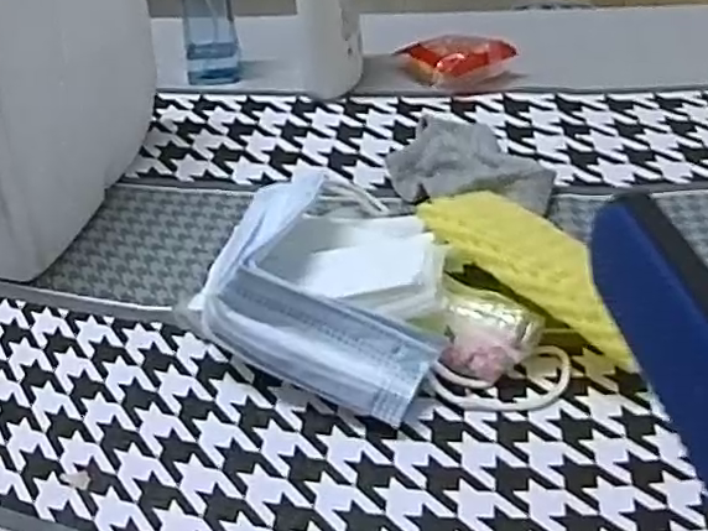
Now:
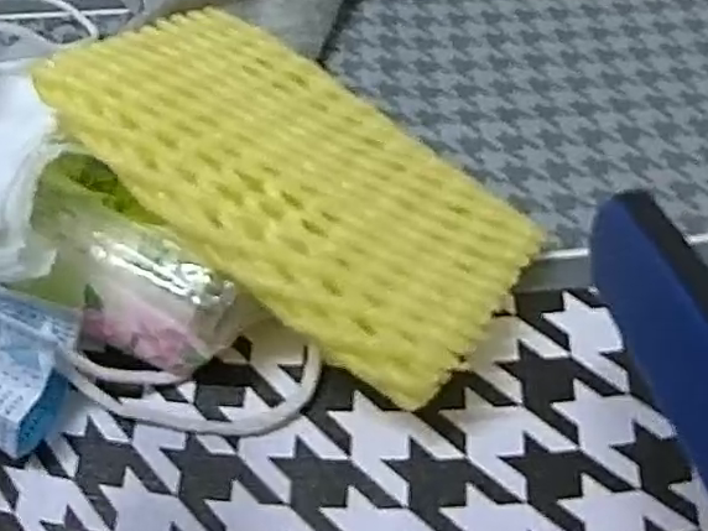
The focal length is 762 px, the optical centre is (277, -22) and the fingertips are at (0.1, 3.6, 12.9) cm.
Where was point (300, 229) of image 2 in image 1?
[569, 289]
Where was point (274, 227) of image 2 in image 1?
[557, 287]
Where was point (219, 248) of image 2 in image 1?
[535, 295]
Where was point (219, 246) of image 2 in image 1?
[535, 295]
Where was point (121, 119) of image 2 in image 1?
[471, 235]
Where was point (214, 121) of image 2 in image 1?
[514, 240]
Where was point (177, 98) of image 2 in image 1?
[496, 228]
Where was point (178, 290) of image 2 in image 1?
[503, 325]
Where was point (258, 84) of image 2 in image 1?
[528, 226]
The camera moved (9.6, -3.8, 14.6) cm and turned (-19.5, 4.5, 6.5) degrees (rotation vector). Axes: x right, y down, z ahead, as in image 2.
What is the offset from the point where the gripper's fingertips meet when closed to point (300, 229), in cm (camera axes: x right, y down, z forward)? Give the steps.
Match in image 1: (569, 289)
Lens distortion: too large to triangulate
Estimated depth ~ 14.8 cm
Right of the camera ~ 0.5 cm
Down from the camera ~ 5.1 cm
From the fingertips = (right, down, depth) - fingertips = (0.5, 5.1, 14.8) - (0.1, 3.6, 12.9) = (0.4, 1.5, 1.9) cm
Would closing now pinch that exact spot? no
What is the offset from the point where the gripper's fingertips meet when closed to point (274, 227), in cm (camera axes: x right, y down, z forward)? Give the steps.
Match in image 1: (557, 287)
Lens distortion: too large to triangulate
Estimated depth ~ 14.6 cm
Right of the camera ~ -0.1 cm
Down from the camera ~ 5.0 cm
From the fingertips = (right, down, depth) - fingertips = (-0.1, 5.0, 14.6) - (0.1, 3.6, 12.9) = (-0.2, 1.4, 1.7) cm
Would closing now pinch that exact spot? maybe
